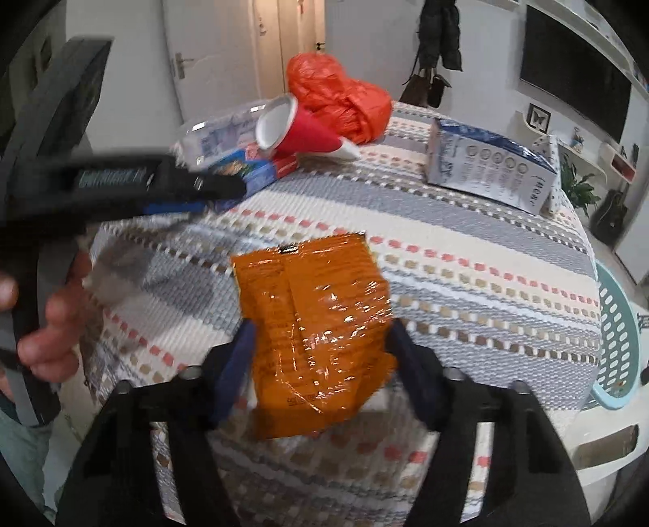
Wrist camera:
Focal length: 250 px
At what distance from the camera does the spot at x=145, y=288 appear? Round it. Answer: 15 centimeters
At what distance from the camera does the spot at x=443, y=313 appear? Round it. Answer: 13 centimeters
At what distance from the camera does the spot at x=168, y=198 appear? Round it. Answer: 8 centimeters
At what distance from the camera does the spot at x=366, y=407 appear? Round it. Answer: 10 centimeters
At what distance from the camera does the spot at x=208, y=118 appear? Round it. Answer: 21 centimeters
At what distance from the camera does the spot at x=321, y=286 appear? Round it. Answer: 13 centimeters
